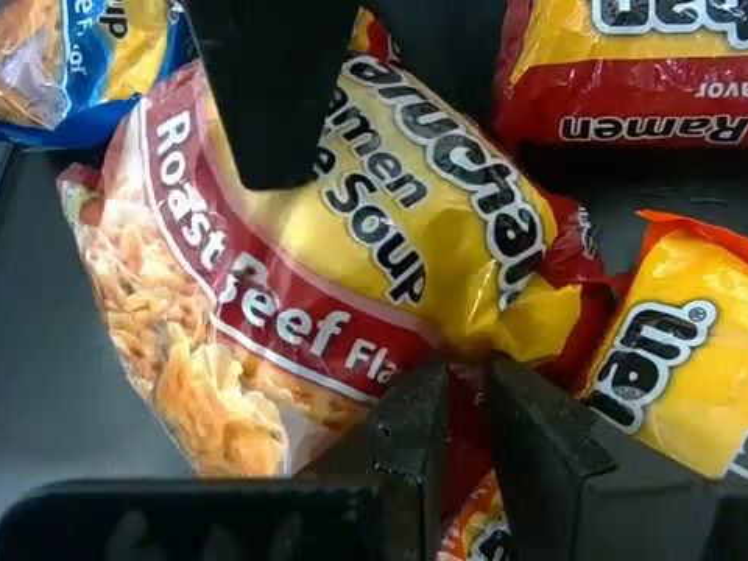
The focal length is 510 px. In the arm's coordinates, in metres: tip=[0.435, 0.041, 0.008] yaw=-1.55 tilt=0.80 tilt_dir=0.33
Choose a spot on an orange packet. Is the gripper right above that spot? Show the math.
Orange packet: pixel (728, 374)
Where the gripper would land: (467, 373)
Error right in the image ~ 0.049 m
Error up in the image ~ -0.005 m
Image right, in the arm's axes = (cos(yaw), sin(yaw)) = (cos(-1.55), sin(-1.55)) = (0.021, -1.000)
Image up, in the arm's axes = (-sin(yaw), cos(yaw)) = (1.000, 0.021)
Move = error right * image right + error up * image up = 0.049 * (0.021, -1.000) + (-0.005) * (1.000, 0.021) = (-0.004, -0.049) m
Goal = tip + move = (0.435, 0.041) + (-0.004, -0.049) = (0.431, -0.008) m
Distance to move = sqrt((-0.004)**2 + (-0.049)**2) = 0.049 m
Lined up (within 0.02 m)? 0.049 >= 0.02, so no
